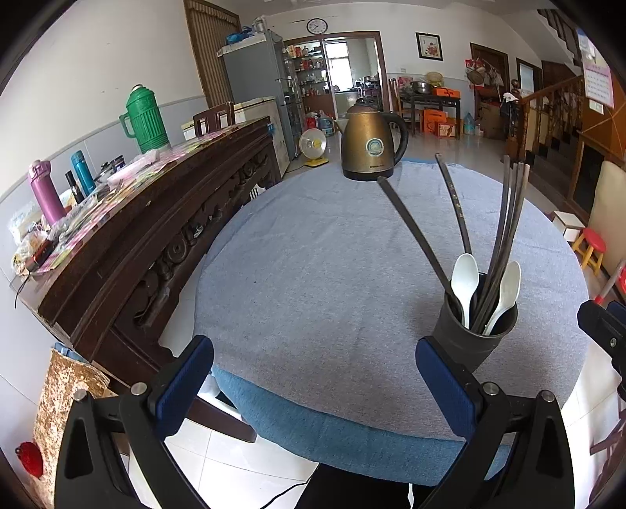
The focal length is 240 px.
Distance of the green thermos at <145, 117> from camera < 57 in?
Yes.
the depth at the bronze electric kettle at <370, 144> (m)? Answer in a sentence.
Seen from the camera, the bronze electric kettle at <370, 144> lies at a depth of 0.551 m.
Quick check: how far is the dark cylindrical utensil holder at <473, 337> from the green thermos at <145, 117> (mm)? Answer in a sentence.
The dark cylindrical utensil holder at <473, 337> and the green thermos at <145, 117> are 1058 mm apart.
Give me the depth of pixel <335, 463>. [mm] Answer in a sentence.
Pixel <335, 463> sits 174 mm from the camera.
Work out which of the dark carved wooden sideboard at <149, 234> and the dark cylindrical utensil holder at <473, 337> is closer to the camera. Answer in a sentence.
Of the dark cylindrical utensil holder at <473, 337> and the dark carved wooden sideboard at <149, 234>, the one nearer the lens is the dark cylindrical utensil holder.
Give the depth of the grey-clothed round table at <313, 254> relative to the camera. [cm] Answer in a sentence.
The range from the camera to the grey-clothed round table at <313, 254> is 41.7 cm.
